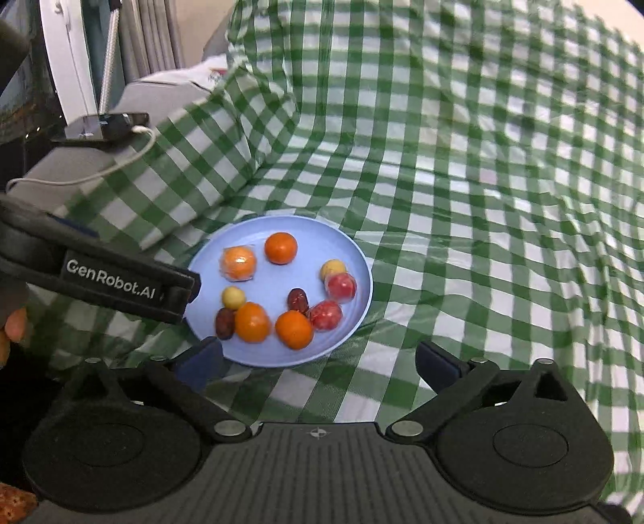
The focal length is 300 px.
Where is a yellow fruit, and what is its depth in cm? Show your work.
Location: (334, 266)
Opposite edges: (319, 273), (343, 263)
Size in the image = sqrt((343 - 319)^2 + (273 - 263)^2) = 26 px
Real size ≈ 2.8 cm
Depth = focal length * real size / size in the image = 300 * 2.8 / 26 = 32.3 cm
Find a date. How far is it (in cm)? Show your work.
Location: (224, 321)
Opposite edges: (224, 307), (224, 340)
Size in the image = 340 - 307 = 33 px
Real size ≈ 3.2 cm
Depth = focal length * real size / size in the image = 300 * 3.2 / 33 = 29.1 cm
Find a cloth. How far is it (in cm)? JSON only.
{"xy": [470, 140], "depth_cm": 48.1}
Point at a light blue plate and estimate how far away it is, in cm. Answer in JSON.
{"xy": [320, 242], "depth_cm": 36.2}
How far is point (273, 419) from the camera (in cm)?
23.5
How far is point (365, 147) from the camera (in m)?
0.539
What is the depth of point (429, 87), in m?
0.466
